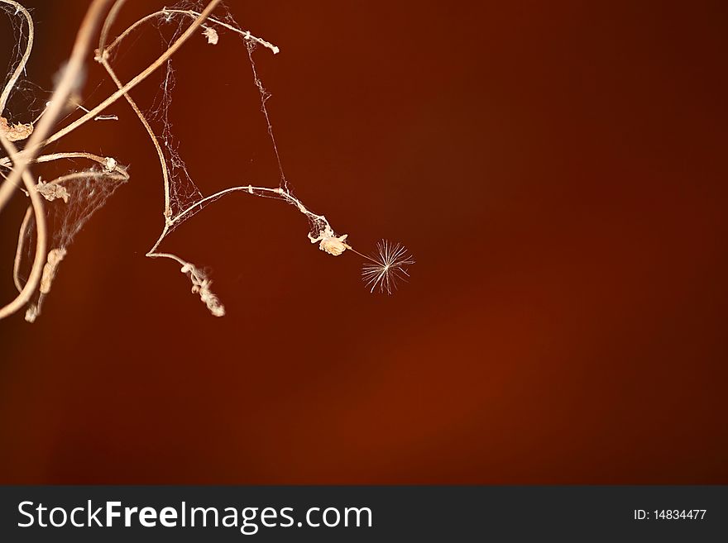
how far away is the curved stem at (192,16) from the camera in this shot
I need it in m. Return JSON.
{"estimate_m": 0.198}
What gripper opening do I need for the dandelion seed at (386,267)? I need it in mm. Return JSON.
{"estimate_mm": 14}
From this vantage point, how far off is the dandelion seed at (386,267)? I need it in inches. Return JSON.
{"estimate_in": 8.9}
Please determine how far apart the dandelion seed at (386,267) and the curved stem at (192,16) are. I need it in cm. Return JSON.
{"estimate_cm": 7.7}
